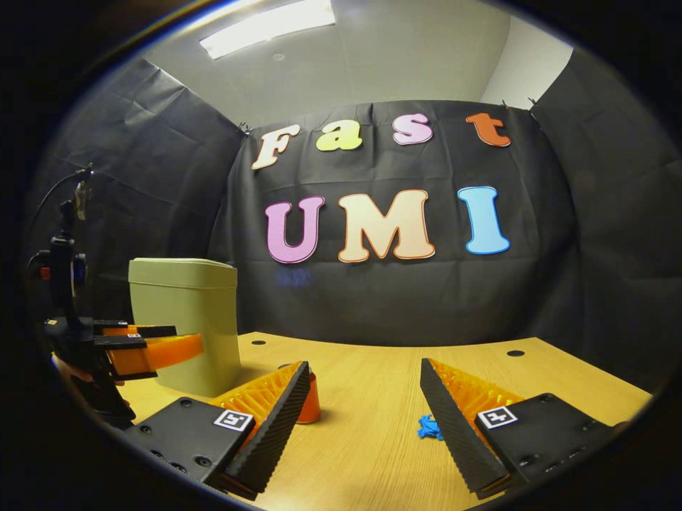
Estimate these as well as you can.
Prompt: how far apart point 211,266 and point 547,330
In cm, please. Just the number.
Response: 98.3

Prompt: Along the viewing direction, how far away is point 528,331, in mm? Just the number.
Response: 552

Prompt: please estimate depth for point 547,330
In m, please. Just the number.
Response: 0.522

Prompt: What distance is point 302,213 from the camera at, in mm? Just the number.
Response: 923

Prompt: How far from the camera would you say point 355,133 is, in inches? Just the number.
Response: 37.3

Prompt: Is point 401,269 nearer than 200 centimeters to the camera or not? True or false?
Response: true

